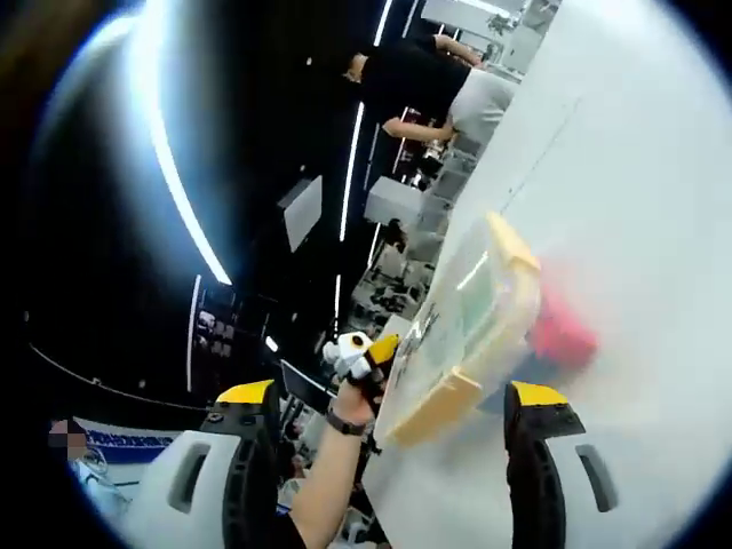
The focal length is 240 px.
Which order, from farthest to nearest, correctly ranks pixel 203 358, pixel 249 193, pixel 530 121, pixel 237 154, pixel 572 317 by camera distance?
pixel 249 193 > pixel 237 154 > pixel 203 358 > pixel 530 121 > pixel 572 317

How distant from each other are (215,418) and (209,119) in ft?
8.507

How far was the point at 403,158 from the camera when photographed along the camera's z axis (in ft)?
11.977

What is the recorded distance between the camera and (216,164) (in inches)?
71.54

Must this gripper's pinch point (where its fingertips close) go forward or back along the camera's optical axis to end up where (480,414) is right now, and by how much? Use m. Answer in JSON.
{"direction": "forward", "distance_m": 0.087}

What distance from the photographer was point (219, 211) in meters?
2.174

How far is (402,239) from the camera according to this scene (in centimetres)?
230.7

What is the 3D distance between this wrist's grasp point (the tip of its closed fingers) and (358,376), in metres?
0.222

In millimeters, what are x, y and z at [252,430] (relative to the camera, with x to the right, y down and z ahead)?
(-50, 56, 65)

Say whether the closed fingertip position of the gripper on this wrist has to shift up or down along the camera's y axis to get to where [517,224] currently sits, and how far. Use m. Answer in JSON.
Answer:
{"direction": "up", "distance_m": 0.137}

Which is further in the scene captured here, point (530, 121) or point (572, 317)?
point (530, 121)

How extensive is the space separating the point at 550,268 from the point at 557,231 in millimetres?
44

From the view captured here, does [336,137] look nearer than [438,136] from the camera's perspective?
No

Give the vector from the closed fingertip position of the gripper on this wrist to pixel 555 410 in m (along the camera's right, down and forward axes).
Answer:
(0.053, -0.004, -0.061)

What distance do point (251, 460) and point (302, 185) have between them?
12.552ft

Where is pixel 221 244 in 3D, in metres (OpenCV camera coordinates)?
(-2.062, -0.409, 2.421)

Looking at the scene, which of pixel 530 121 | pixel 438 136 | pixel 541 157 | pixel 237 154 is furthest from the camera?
pixel 237 154

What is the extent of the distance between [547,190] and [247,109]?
110.99 inches

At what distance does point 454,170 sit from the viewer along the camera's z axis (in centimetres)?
237.4

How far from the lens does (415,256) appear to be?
2.351 m

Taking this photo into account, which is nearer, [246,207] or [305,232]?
[246,207]

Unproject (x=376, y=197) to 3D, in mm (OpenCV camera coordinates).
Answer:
(-281, -1820, 5264)

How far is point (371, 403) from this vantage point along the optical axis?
0.349 metres

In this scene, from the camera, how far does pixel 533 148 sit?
0.339 meters

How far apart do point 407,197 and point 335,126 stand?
2304 millimetres

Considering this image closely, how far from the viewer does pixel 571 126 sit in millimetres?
213

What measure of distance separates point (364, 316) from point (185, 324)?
3.888 m
